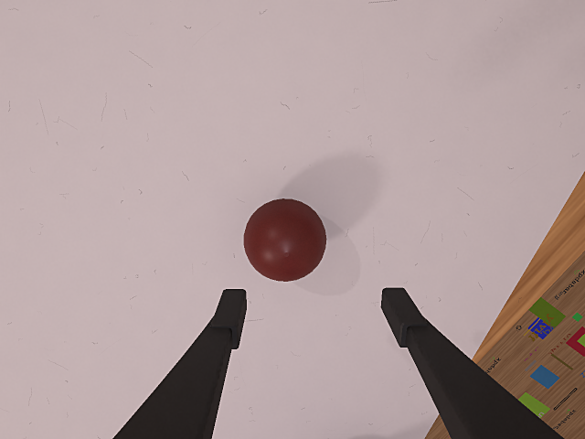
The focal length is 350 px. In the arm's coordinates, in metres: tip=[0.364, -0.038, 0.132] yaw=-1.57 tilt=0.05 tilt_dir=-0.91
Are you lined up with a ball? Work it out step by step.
Ball: at (284, 240)
Spot straight below the gripper: (300, 237)
Offset right in the image ≈ -0.009 m
Offset up in the image ≈ -0.001 m
Image right, in the arm's axes = (cos(yaw), sin(yaw)) = (cos(-1.57), sin(-1.57)) = (0.001, -1.000)
Image up, in the arm's axes = (-sin(yaw), cos(yaw)) = (1.000, 0.001)
Move = offset right × image right + offset up × image up = -0.009 × (0.001, -1.000) + (-0.001) × (1.000, 0.001) = (-0.001, 0.009) m
Goal = tip + move = (0.364, -0.038) + (-0.001, 0.009) = (0.363, -0.029) m
Distance to move = √((-0.001)² + 0.009²) = 0.009 m
Lined up (within 0.02 m)? 0.009 < 0.02, so yes
